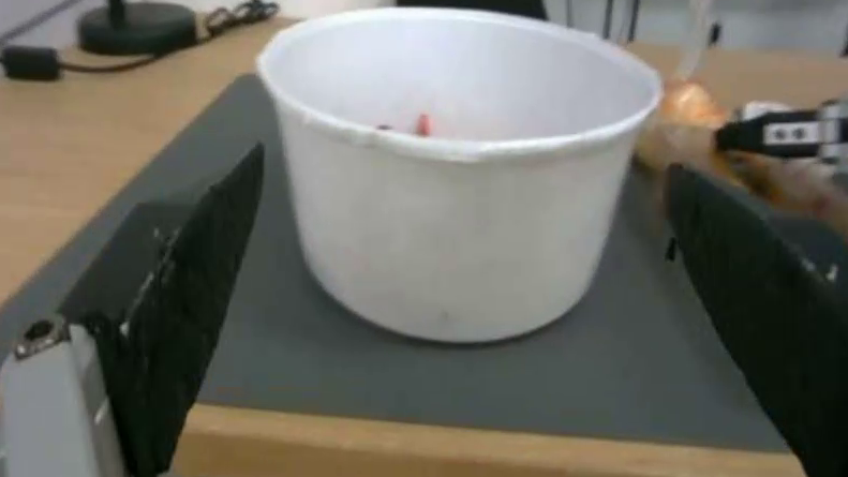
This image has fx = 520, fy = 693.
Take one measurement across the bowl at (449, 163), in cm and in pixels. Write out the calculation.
True size ~ 21.9 cm
Edge pixels: (430, 340), (466, 10)
Size in the image = sqrt((466 - 430)**2 + (340 - 10)**2) = 332 px
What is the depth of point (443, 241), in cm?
23.4
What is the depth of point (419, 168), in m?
0.22
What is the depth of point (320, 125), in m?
0.23
